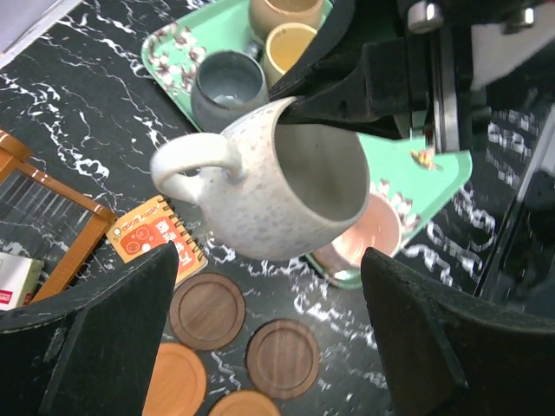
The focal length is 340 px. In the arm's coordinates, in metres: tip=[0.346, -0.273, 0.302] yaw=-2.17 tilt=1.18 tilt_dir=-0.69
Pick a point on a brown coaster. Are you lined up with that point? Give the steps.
Brown coaster: at (206, 308)
Spot straight below the gripper: (223, 291)
Offset right in the image ≈ -0.018 m
Offset up in the image ≈ -0.020 m
Image right, in the arm's axes = (cos(yaw), sin(yaw)) = (cos(-2.17), sin(-2.17)) = (-0.564, -0.826)
Image up, in the arm's axes = (-sin(yaw), cos(yaw)) = (0.826, -0.564)
Move = offset right · image right + offset up · image up = -0.018 · (-0.564, -0.826) + (-0.020) · (0.826, -0.564) = (-0.006, 0.026) m
Goal = tip + move = (0.346, -0.273) + (-0.006, 0.026) = (0.340, -0.247) m
Distance to move = √((-0.006)² + 0.026²) = 0.027 m
Lined up (within 0.02 m)? 0.027 ≥ 0.02, so no
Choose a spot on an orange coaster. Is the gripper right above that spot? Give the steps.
Orange coaster: at (176, 393)
Spot straight below the gripper: (223, 291)
Offset right in the image ≈ -0.046 m
Offset up in the image ≈ -0.111 m
Image right, in the arm's axes = (cos(yaw), sin(yaw)) = (cos(-2.17), sin(-2.17)) = (-0.564, -0.826)
Image up, in the arm's axes = (-sin(yaw), cos(yaw)) = (0.826, -0.564)
Move = offset right · image right + offset up · image up = -0.046 · (-0.564, -0.826) + (-0.111) · (0.826, -0.564) = (-0.066, 0.101) m
Goal = tip + move = (0.346, -0.273) + (-0.066, 0.101) = (0.280, -0.172) m
Distance to move = √((-0.066)² + 0.101²) = 0.121 m
Lined up (within 0.02 m)? 0.121 ≥ 0.02, so no
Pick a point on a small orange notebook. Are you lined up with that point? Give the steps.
Small orange notebook: at (151, 225)
Spot straight below the gripper: (223, 291)
Offset right in the image ≈ -0.090 m
Offset up in the image ≈ 0.075 m
Image right, in the arm's axes = (cos(yaw), sin(yaw)) = (cos(-2.17), sin(-2.17)) = (-0.564, -0.826)
Image up, in the arm's axes = (-sin(yaw), cos(yaw)) = (0.826, -0.564)
Move = offset right · image right + offset up · image up = -0.090 · (-0.564, -0.826) + 0.075 · (0.826, -0.564) = (0.113, 0.032) m
Goal = tip + move = (0.346, -0.273) + (0.113, 0.032) = (0.459, -0.241) m
Distance to move = √(0.113² + 0.032²) = 0.117 m
Lined up (within 0.02 m)? 0.117 ≥ 0.02, so no
